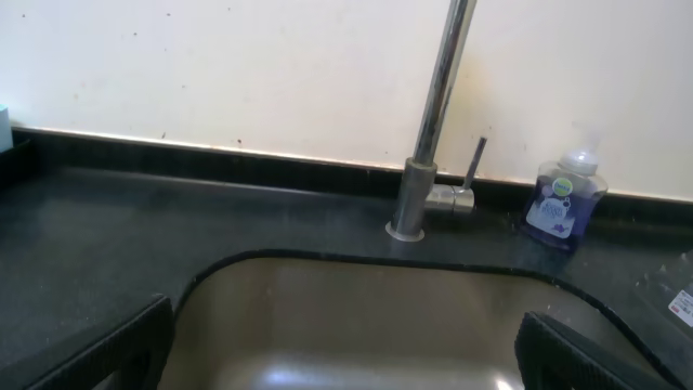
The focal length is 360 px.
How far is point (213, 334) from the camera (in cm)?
30.1
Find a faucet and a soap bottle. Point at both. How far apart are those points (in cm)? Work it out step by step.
Faucet: pixel (422, 196), depth ≈ 42.6 cm
Soap bottle: pixel (571, 189), depth ≈ 46.2 cm
Gap across the image ≈ 20.3 cm
Depth gap = 46.2 - 42.6 = 3.6 cm
Straight-line distance = √(gap across the image² + depth gap²) = √(20.3² + 3.6²) = 20.6 cm
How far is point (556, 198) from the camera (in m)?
0.475
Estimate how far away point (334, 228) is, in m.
0.434
